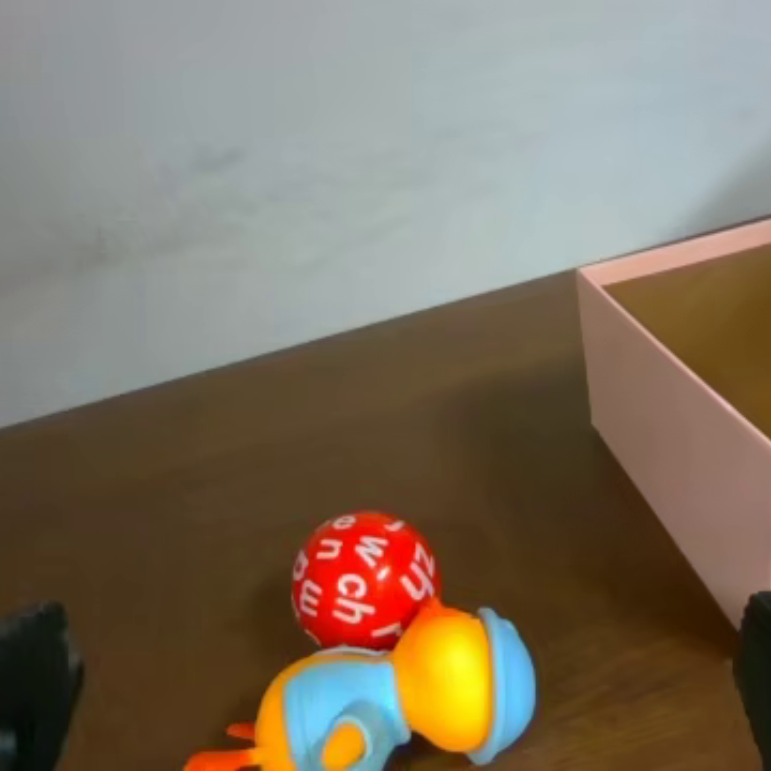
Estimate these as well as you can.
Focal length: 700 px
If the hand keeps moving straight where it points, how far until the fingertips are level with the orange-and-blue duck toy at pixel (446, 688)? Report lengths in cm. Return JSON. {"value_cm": 10.2}
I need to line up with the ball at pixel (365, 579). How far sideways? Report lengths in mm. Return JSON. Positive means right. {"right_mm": -20}
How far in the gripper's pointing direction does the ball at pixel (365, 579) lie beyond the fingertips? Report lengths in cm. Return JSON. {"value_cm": 15.2}
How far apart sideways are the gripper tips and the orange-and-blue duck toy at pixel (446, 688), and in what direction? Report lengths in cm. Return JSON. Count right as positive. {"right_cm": 1.2}
